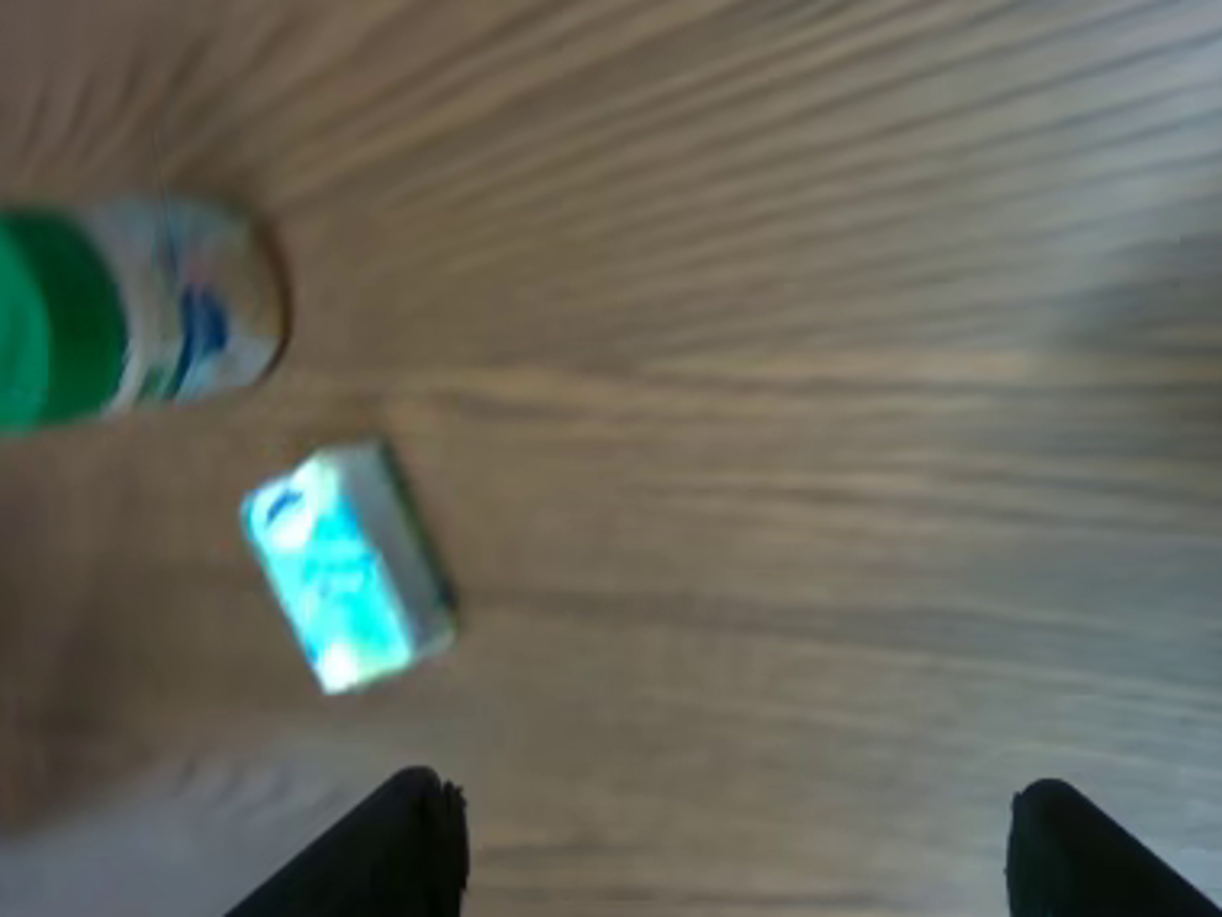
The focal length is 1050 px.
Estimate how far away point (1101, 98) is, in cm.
23.3
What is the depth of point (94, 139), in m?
0.391
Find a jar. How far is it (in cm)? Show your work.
Position in the image: (101, 310)
Edges: (94, 208), (105, 414)
Span in the image = √((105 − 94)² + (414 − 208)²) = 206 px
Actual span ≈ 6.2 cm
Depth = focal length × actual span ÷ span in the image = 1050 × 6.2 ÷ 206 = 31.6 cm
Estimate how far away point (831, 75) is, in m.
0.259
